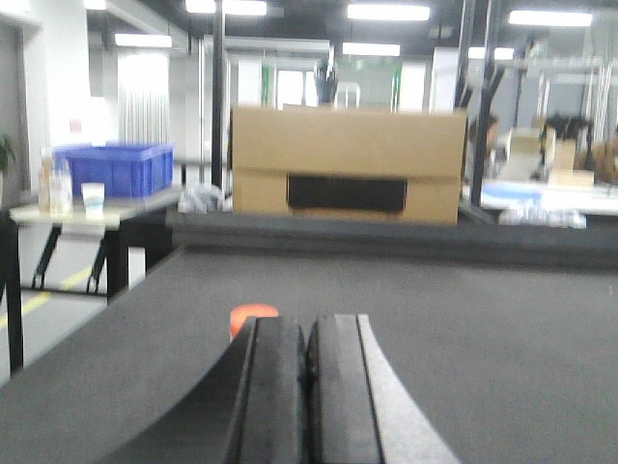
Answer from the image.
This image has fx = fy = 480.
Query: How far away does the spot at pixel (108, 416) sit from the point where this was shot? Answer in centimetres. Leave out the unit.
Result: 42.7
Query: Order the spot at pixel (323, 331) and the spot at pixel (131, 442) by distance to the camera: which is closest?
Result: spot at pixel (131, 442)
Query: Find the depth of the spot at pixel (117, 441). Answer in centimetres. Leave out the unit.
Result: 39.3
